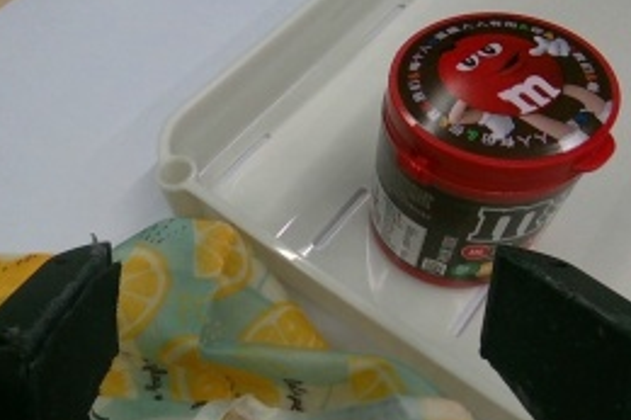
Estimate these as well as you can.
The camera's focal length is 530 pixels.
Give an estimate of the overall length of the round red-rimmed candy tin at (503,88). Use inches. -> About 3.6 inches
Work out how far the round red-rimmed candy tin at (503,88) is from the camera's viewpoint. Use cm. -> About 14.9 centimetres
